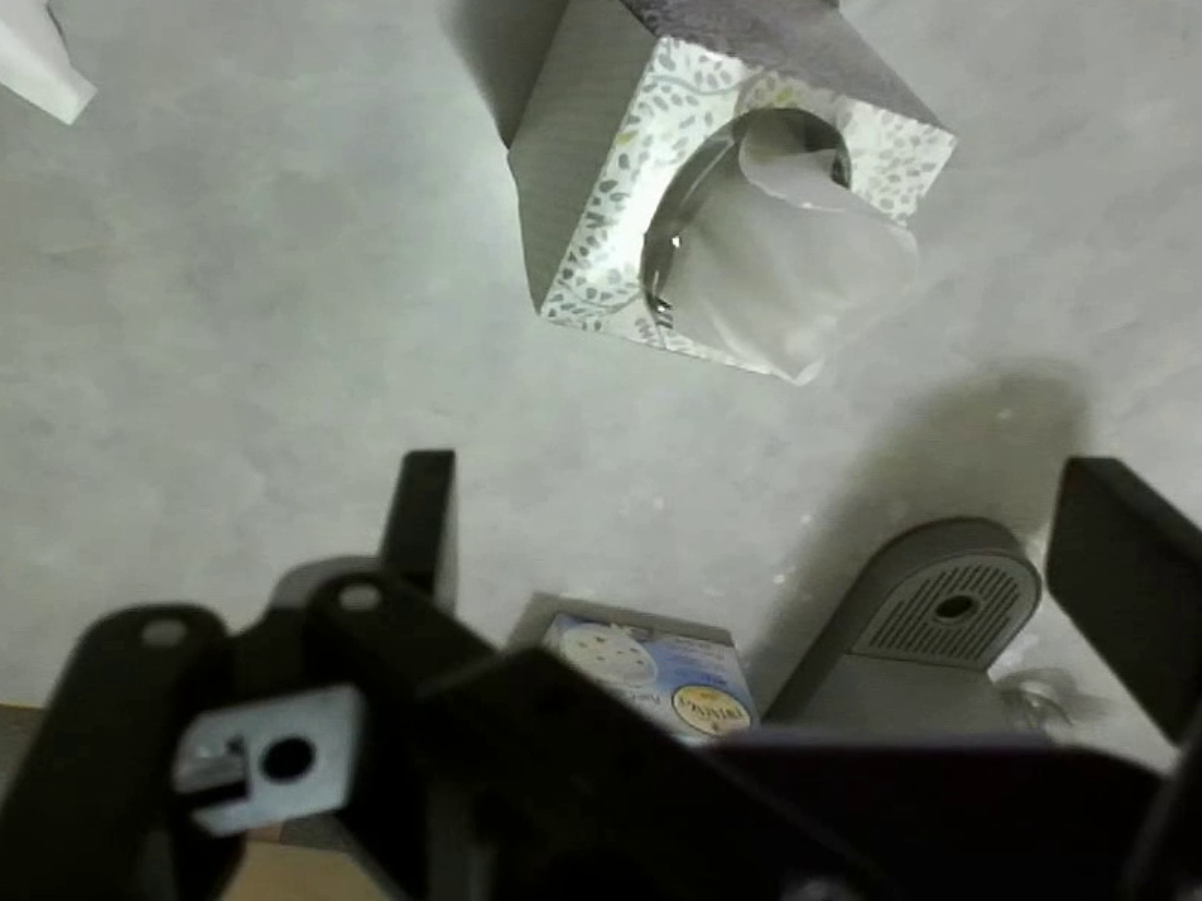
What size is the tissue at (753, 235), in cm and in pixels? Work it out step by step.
True span ≈ 7.8 cm
Edge pixels: (690, 158), (835, 337)
Apparent span = √((835 − 690)² + (337 − 158)²) = 230 px
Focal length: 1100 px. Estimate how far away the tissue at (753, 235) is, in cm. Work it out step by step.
Distance = focal length × true span ÷ apparent span = 1100 × 7.8 ÷ 230 = 37.3 cm
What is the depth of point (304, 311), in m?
0.547
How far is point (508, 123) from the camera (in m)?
0.495
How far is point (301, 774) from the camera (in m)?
0.114
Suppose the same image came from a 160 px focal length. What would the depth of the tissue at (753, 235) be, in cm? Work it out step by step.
Distance = focal length × true span ÷ apparent span = 160 × 7.8 ÷ 230 = 5.4 cm
